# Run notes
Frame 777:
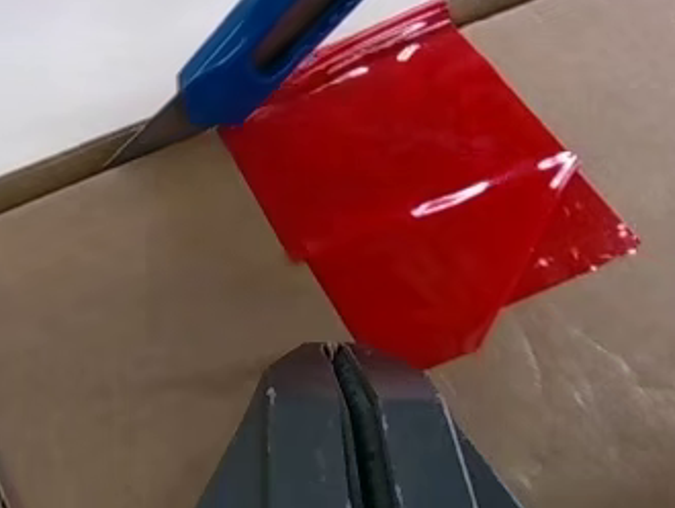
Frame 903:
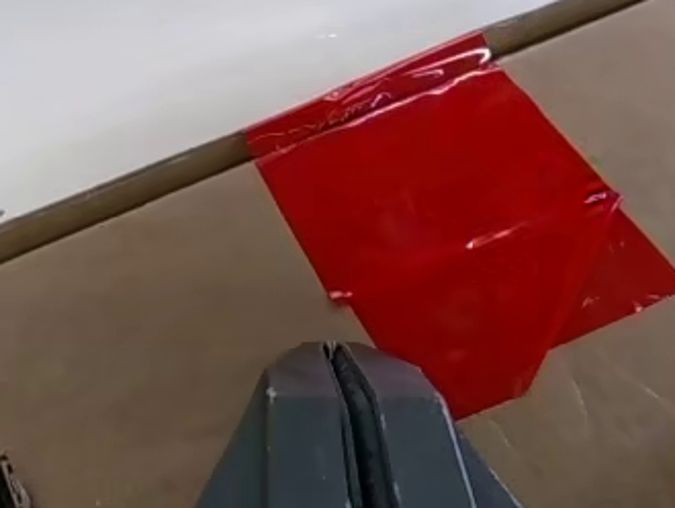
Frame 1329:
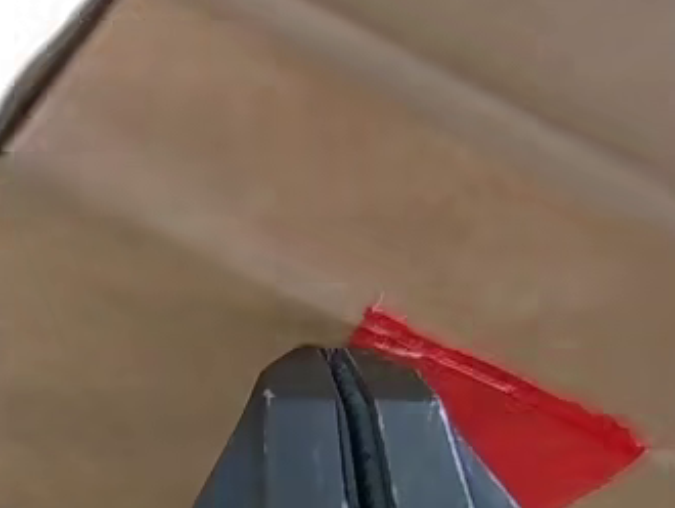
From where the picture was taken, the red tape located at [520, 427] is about 0.105m away.
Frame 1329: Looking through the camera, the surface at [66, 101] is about 0.099m away.
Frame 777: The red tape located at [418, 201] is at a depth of 0.124m.
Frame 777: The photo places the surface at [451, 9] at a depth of 0.153m.
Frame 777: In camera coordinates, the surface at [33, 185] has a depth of 0.120m.
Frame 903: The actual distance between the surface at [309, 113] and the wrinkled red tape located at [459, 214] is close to 0.031m.
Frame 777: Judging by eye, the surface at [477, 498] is 0.067m from the camera.
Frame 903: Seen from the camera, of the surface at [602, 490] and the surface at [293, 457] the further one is the surface at [602, 490].
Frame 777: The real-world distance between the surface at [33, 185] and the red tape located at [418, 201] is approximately 0.058m.
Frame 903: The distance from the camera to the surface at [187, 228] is 0.117m.
